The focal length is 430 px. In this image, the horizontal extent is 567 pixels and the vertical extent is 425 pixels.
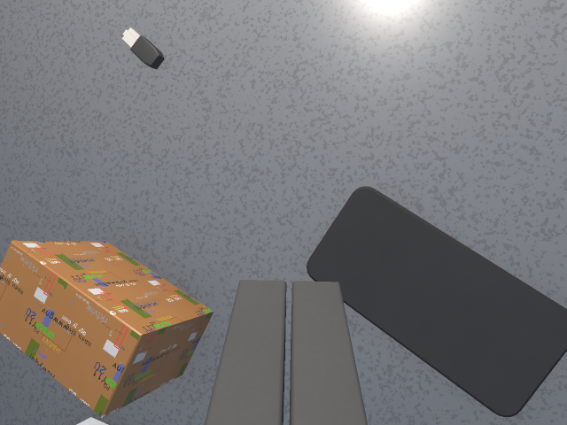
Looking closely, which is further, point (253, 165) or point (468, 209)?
point (253, 165)

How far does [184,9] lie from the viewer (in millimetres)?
349

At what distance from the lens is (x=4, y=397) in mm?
379

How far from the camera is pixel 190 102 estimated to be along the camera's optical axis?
34.1 cm

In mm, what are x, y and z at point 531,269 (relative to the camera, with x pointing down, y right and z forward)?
(34, 149, 259)

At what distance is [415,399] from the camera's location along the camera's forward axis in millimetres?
275

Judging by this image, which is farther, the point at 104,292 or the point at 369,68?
the point at 369,68

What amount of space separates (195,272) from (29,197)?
0.18m

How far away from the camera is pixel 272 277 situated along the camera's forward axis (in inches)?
12.20

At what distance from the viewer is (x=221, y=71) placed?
334mm

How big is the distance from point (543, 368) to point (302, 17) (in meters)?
0.28

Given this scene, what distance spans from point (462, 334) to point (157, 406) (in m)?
0.23

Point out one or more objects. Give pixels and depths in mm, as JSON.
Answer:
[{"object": "phone", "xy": [442, 301], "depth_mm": 266}, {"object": "box", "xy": [97, 320], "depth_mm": 249}, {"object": "plug", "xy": [143, 49], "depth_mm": 344}]

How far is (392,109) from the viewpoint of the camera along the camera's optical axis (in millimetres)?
292

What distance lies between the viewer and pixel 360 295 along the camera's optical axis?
0.924 ft

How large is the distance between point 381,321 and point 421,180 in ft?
0.31

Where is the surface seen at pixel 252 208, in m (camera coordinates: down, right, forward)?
(-0.003, -0.023, 0.318)

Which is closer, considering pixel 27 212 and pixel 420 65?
pixel 420 65
